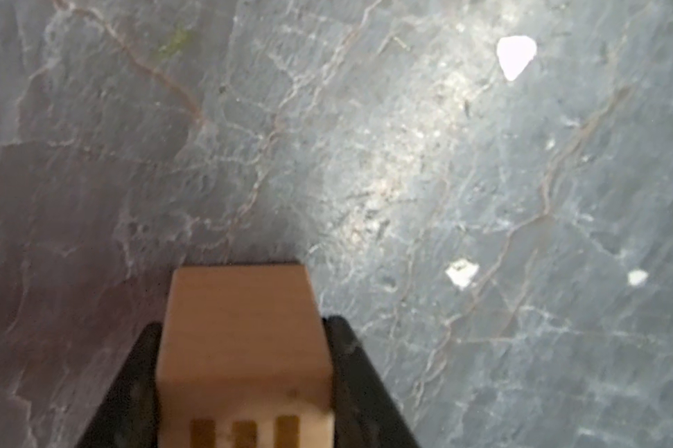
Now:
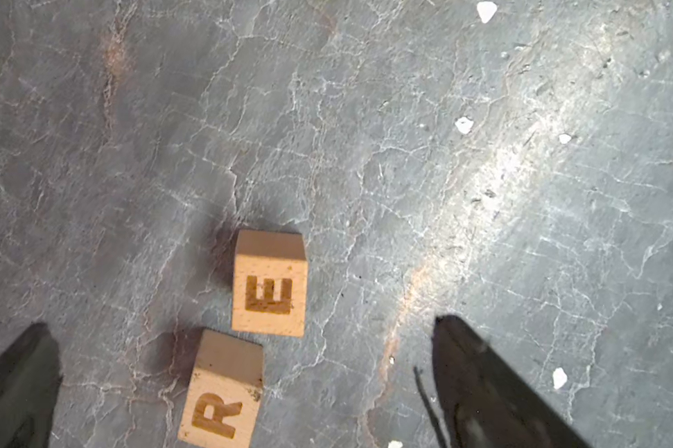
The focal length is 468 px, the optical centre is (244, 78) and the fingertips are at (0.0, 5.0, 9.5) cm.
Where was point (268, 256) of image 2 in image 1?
out of view
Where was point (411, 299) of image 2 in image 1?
out of view
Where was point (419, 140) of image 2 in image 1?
[379, 307]
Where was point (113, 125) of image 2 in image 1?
out of view
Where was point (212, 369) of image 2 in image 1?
out of view
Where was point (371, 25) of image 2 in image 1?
[279, 101]
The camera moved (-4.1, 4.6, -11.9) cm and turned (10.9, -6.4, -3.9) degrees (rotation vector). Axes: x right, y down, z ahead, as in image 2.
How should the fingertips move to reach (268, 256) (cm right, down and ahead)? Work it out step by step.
Match in image 1: out of view, so can't triangulate
Estimated depth ≈ 19.2 cm
Right of the camera ≈ 1.0 cm
Down from the camera ≈ 6.9 cm
Offset = (right, down, depth) − fingertips = (1.0, 6.9, 19.2) − (0.0, 5.0, 9.5) = (1.0, 1.9, 9.7) cm
Would the fingertips close on that exact spot? no
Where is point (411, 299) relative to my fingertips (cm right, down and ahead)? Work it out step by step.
Match in image 1: out of view, so can't triangulate
Estimated depth ≈ 21.7 cm
Right of the camera ≈ 7.7 cm
Down from the camera ≈ 9.6 cm
Offset = (right, down, depth) − fingertips = (7.7, 9.6, 21.7) − (0.0, 5.0, 9.5) = (7.7, 4.6, 12.2) cm
Would the fingertips close on that exact spot? no
